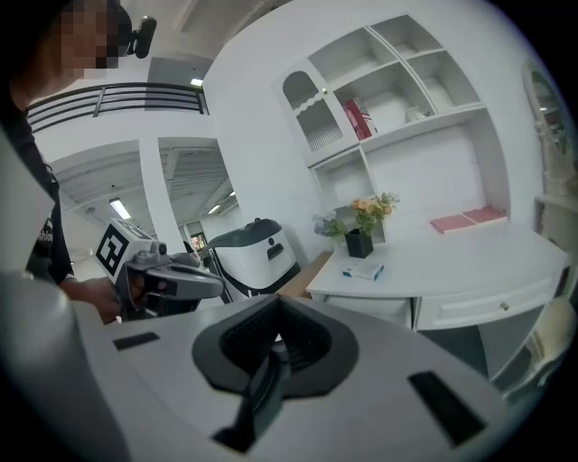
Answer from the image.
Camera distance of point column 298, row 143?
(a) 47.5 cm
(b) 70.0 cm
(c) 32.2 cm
b
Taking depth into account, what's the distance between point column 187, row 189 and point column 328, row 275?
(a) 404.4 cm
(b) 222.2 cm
a
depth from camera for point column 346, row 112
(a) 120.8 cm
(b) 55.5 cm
b
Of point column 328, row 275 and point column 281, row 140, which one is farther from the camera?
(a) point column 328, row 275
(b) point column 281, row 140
b
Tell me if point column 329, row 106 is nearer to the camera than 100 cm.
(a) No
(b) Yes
b
